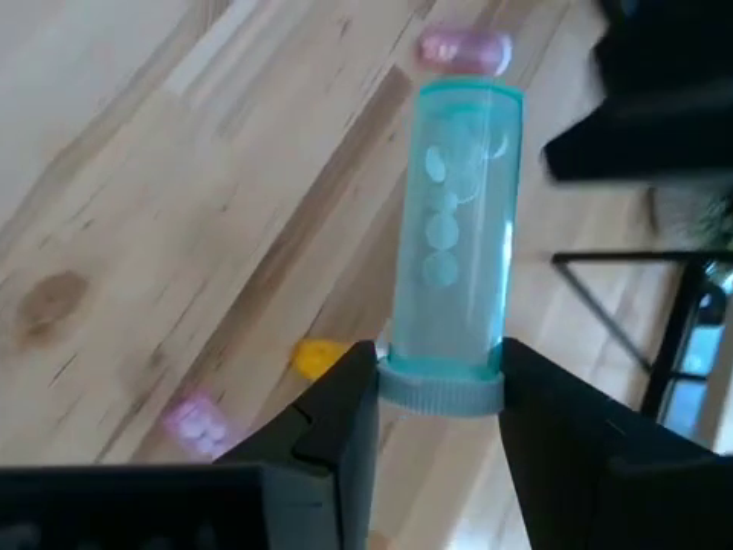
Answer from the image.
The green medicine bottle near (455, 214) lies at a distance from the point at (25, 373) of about 7.7 inches.
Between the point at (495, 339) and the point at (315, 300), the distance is 7.2 inches.
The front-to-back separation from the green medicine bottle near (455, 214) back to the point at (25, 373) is 4.0 inches.
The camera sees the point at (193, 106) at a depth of 9.6 inches.
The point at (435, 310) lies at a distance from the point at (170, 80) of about 7.7 inches.
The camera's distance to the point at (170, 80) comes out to 9.3 inches.
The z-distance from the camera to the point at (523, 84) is 14.8 inches.
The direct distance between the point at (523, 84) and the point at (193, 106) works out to 10.0 inches.
